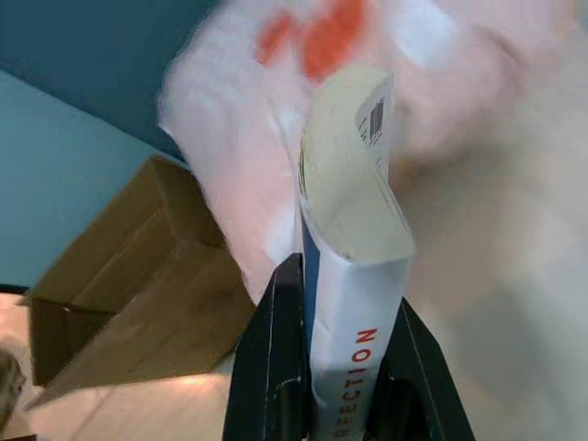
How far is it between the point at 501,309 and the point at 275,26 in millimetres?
316

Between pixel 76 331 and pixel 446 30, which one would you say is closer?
pixel 446 30

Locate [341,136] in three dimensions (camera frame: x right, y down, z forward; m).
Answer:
(0.009, -0.015, 0.071)

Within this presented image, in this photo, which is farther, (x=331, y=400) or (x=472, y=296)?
(x=472, y=296)

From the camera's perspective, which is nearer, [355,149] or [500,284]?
[355,149]

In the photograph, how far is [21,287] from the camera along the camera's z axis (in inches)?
32.77

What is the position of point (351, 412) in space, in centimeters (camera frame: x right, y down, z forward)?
(1.1, 3.7, 7.0)

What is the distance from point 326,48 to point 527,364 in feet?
0.909

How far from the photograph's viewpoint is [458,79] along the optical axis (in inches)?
11.07

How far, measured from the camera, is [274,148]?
0.333 metres

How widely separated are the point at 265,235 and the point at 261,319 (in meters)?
0.266

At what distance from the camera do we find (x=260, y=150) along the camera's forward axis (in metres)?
0.342

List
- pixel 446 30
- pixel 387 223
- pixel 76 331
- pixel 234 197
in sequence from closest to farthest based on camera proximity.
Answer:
pixel 387 223, pixel 446 30, pixel 234 197, pixel 76 331

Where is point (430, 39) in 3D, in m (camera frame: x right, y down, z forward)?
(0.100, -0.131, 0.273)

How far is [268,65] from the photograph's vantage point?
349 mm

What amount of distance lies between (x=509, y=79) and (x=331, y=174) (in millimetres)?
306

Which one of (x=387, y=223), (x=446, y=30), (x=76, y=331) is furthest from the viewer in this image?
(x=76, y=331)

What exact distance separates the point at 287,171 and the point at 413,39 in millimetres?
142

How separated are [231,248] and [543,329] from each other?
26.2 cm

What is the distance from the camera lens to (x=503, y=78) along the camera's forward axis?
0.294 meters

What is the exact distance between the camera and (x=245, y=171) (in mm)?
351

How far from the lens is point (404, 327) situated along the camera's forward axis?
74 millimetres

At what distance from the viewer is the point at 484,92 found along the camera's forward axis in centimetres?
29.5
